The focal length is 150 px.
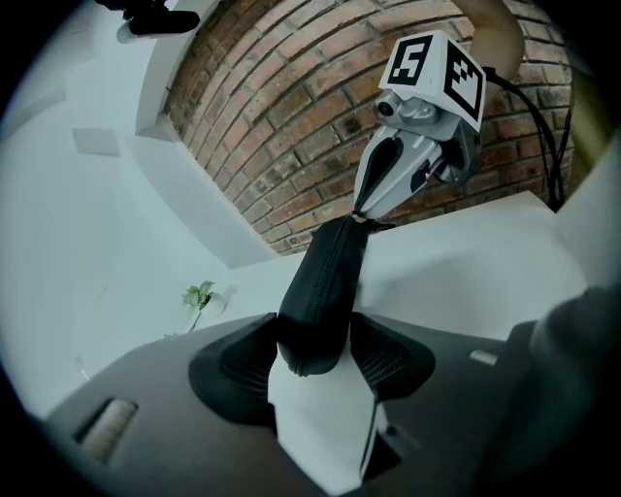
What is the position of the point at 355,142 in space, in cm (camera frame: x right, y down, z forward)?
(9.6, -23.4, 28.3)

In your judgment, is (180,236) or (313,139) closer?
(313,139)

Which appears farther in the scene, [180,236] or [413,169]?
[180,236]

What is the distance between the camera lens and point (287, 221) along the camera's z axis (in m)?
0.518

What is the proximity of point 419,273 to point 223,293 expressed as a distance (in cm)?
44.1

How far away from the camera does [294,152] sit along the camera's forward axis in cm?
34.3

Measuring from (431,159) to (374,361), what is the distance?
0.522 ft

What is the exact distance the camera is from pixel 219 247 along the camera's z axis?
19.35 inches

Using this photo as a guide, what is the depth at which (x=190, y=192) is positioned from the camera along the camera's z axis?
0.427 metres

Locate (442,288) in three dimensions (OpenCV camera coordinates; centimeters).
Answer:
(11.6, 3.9, 10.2)

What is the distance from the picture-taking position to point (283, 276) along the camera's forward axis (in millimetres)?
261

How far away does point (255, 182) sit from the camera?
1.446 ft

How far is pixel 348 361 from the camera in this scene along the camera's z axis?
10.6 centimetres

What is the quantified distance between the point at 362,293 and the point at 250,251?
1.784 feet

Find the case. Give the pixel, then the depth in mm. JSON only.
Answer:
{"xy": [325, 290], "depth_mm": 95}

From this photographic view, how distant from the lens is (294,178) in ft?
1.292

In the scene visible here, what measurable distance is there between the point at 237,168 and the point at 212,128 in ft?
0.530

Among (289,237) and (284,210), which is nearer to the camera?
(284,210)
